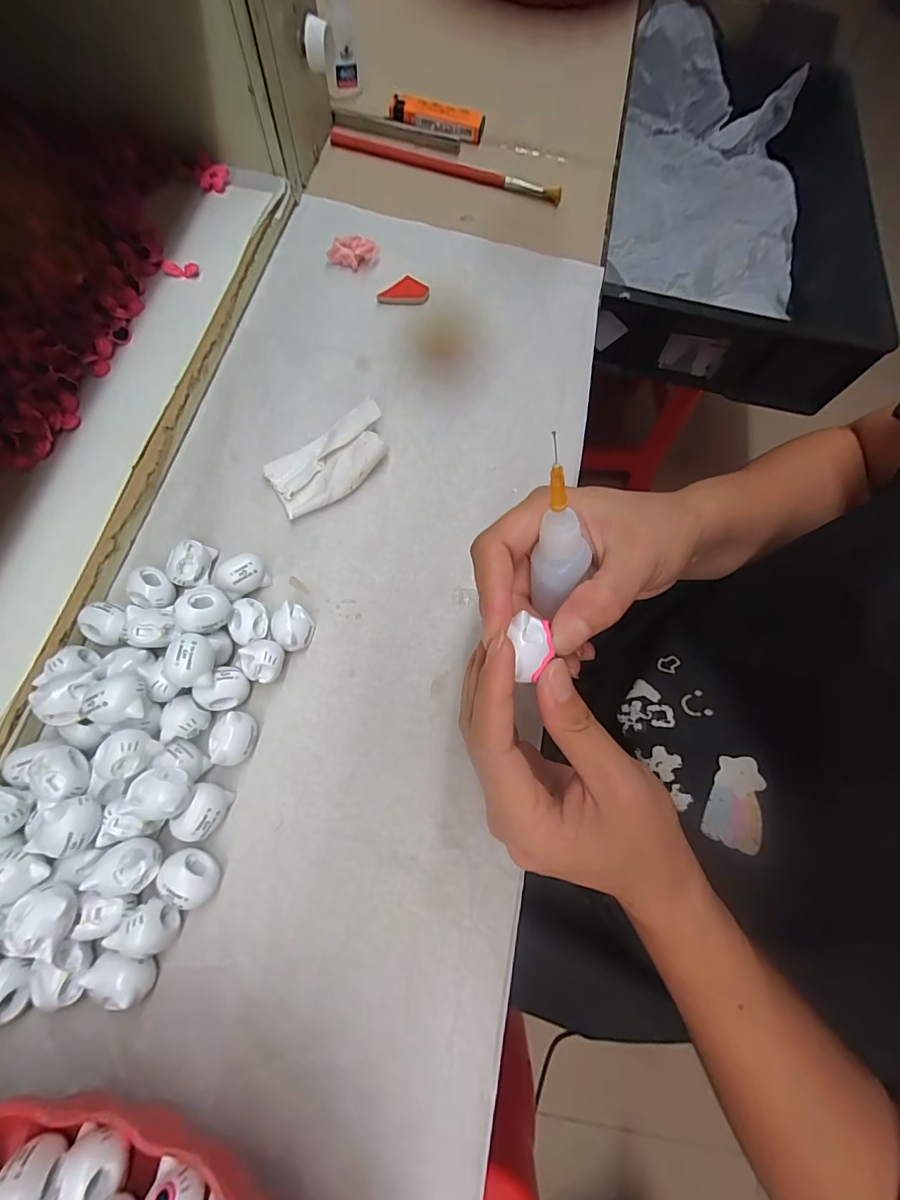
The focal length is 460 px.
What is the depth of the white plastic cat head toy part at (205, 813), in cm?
21.9
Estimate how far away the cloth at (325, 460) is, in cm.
28.1
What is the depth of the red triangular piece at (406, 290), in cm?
33.4
